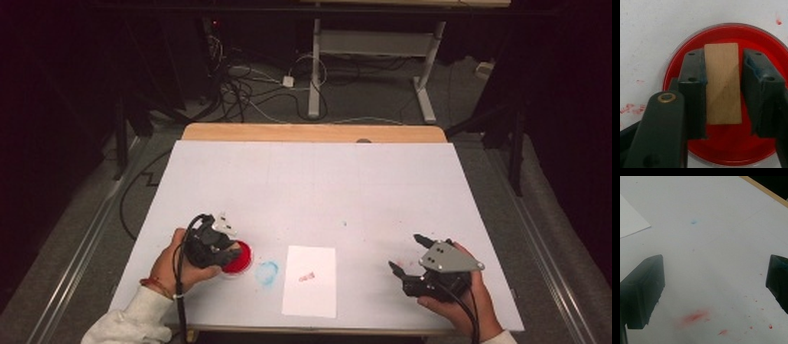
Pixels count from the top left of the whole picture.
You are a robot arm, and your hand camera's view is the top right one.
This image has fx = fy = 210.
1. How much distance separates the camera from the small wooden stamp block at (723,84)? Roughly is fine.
98 millimetres
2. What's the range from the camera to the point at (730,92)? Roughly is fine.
98 millimetres
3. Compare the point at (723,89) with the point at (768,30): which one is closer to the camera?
the point at (723,89)
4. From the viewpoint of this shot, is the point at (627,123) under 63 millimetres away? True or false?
false
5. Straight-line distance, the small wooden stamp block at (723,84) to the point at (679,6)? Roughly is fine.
68 millimetres
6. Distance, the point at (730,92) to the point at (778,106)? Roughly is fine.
26 millimetres
